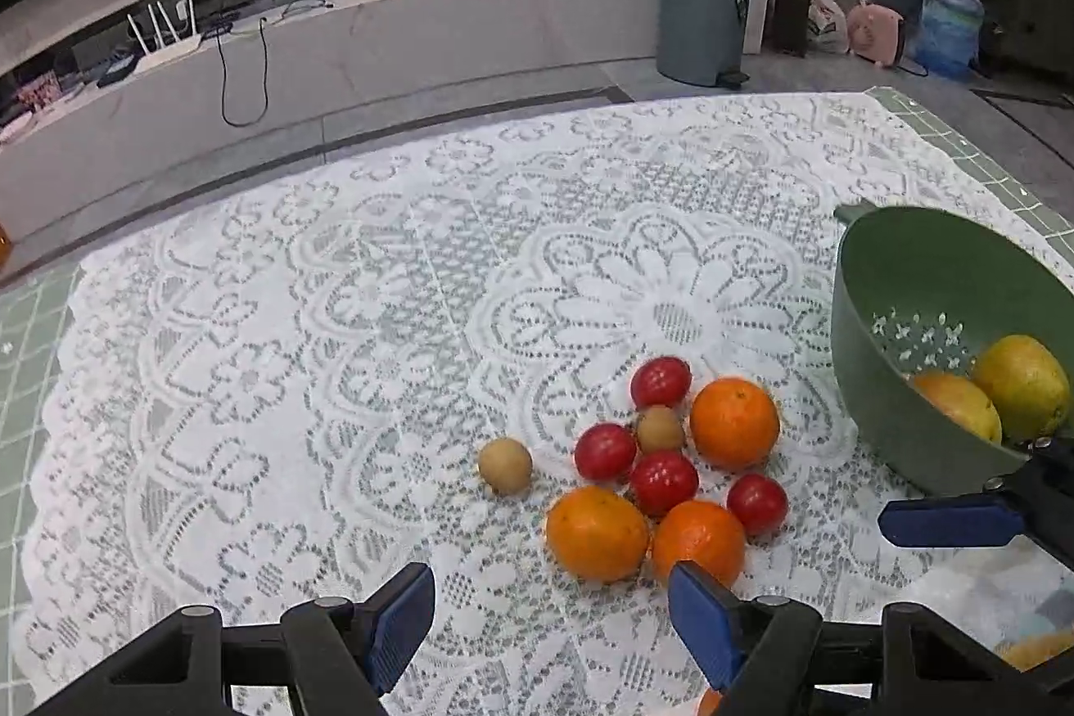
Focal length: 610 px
**Question:** Hit the green colander sideways toward the farthest side edge of the frame. Which way is that, left or right?
**Answer:** left

**Question:** Imagine looking back at the camera from the far side of the scene. Would the green colander be on your right or left compared to the orange at (732, 416)?
**Answer:** left

**Question:** Would turning the camera right reduce the error in centring the orange at (732, 416)?
**Answer:** yes

**Question:** Scanning this photo from top to bottom, which of the orange at (732, 416) or the green colander do you reach last?
**Answer:** the orange

